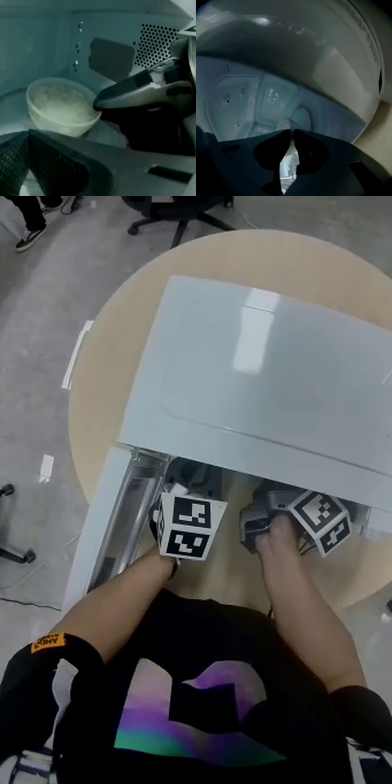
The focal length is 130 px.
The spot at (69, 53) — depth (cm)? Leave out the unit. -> 35.0
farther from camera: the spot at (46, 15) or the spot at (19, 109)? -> spot at (46, 15)
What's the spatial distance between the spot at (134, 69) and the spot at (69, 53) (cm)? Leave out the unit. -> 18.7
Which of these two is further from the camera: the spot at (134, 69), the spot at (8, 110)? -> spot at (134, 69)
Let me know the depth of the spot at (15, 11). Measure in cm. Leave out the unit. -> 20.3
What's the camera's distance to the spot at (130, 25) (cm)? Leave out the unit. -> 22.3
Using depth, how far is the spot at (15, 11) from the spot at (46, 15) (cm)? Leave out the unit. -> 7.9
